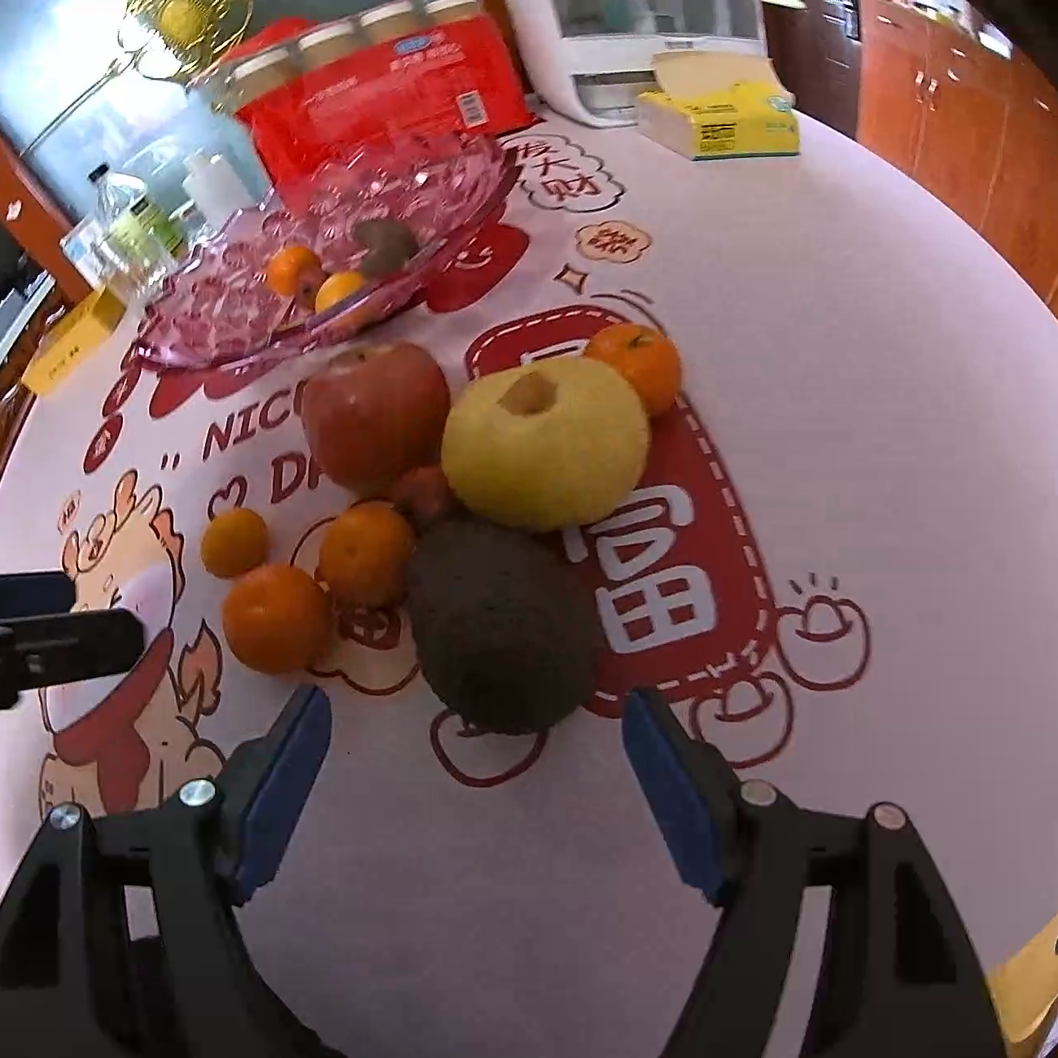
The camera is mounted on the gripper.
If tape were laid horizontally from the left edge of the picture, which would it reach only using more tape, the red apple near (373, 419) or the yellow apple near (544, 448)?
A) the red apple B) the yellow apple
B)
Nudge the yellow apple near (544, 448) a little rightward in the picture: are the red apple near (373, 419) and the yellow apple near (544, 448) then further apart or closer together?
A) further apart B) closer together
A)
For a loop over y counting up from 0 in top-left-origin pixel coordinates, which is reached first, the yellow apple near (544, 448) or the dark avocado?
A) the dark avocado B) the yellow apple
B)
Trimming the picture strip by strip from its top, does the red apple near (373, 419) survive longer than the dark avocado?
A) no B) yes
A)
